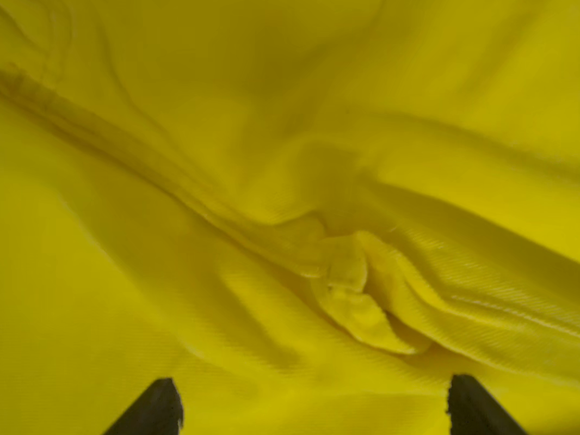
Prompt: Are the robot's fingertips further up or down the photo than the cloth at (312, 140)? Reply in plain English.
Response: The robot's fingertips are further down in the photo.

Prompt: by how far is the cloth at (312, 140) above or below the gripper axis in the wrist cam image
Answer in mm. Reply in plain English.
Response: In the wrist camera image, the vertical offset of the cloth from the gripper's pointing line is 36 mm up.

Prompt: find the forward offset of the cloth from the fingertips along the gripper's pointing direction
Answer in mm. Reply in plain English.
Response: Moving straight along its axis, the tool tip reaches the level of the cloth after 84 mm.

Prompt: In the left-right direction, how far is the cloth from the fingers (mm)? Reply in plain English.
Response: With respect to the gripper tips, the lateral displacement of the cloth is 4 mm right.

